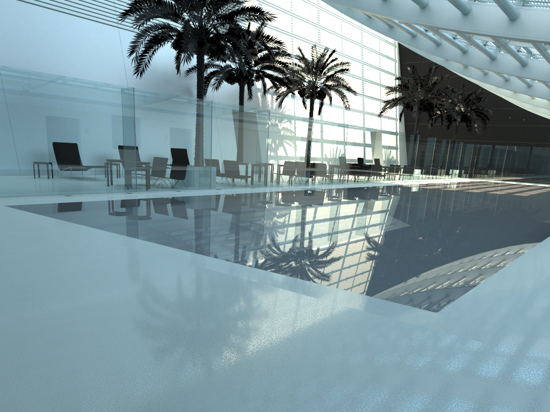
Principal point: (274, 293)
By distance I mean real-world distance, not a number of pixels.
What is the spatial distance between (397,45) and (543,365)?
43847 mm

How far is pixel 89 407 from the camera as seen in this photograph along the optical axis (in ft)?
7.86

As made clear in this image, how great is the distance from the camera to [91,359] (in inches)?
115

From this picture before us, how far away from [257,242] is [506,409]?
4.96 meters

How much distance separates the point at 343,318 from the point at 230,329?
0.98 m

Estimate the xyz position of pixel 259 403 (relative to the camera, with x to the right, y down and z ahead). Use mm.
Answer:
(-86, 596, 2531)

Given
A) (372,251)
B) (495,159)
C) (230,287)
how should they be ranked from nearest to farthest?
(230,287), (372,251), (495,159)

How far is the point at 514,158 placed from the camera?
35649 millimetres

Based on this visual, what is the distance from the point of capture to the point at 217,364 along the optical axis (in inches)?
116

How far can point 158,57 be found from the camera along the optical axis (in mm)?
20462

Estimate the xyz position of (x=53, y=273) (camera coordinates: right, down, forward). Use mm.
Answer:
(-2226, -199, 4716)

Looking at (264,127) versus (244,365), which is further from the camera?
(264,127)

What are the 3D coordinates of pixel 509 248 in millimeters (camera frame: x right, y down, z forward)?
(3973, -761, 7917)

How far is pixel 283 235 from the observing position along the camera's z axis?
7.82 meters

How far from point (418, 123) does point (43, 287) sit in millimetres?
29665

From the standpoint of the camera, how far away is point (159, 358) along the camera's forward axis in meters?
2.99

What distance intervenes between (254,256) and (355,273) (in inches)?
55.3

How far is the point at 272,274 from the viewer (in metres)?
5.32

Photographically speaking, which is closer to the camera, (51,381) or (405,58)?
(51,381)

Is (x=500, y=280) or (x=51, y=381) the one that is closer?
(x=51, y=381)

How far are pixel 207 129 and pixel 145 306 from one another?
1166 cm

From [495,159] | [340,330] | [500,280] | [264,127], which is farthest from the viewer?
[495,159]

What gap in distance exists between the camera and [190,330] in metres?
3.46
